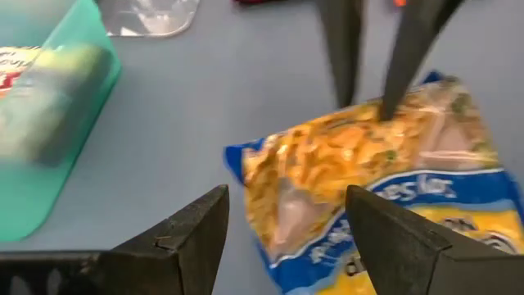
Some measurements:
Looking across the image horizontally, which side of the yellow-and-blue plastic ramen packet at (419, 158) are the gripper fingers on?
Left.
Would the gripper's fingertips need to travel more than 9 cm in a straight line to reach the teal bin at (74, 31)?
Yes.
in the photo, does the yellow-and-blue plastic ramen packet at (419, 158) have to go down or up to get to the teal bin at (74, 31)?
Up.
